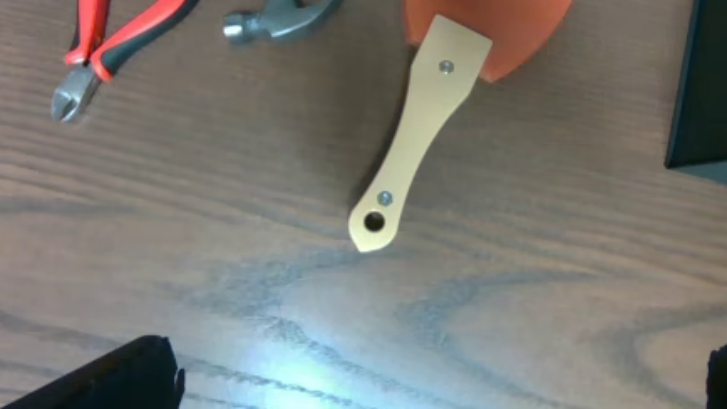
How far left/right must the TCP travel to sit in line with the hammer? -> Should be 82 mm left.
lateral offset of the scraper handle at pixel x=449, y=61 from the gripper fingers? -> Around 3 mm right.
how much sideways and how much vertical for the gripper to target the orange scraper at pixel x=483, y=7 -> It needs 21 mm right and 25 mm up.
